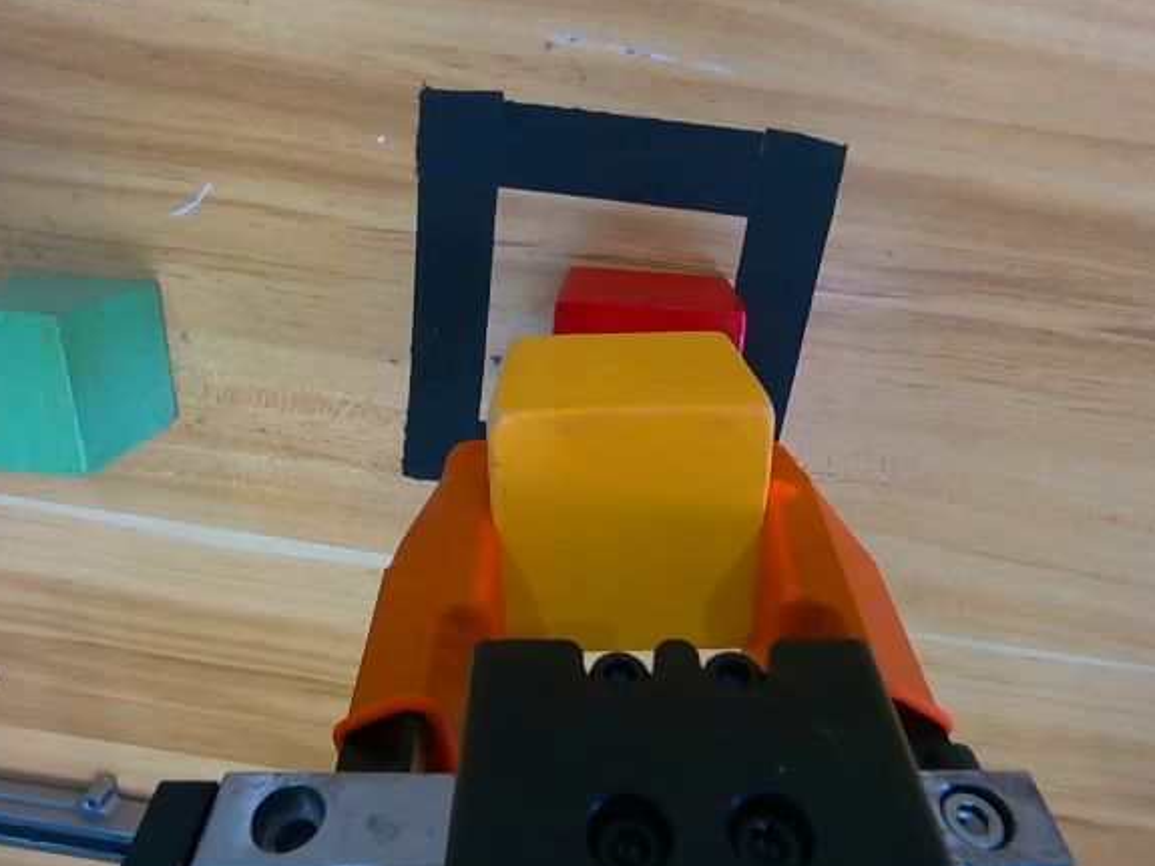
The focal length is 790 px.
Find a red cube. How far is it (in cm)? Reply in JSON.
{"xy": [601, 298], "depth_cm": 16.8}
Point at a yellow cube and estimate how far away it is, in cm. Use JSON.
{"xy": [629, 439], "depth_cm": 11.3}
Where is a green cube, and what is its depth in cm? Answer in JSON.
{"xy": [57, 366], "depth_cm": 17.7}
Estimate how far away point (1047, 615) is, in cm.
22.7
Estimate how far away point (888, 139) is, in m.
0.185
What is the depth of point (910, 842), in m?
0.063
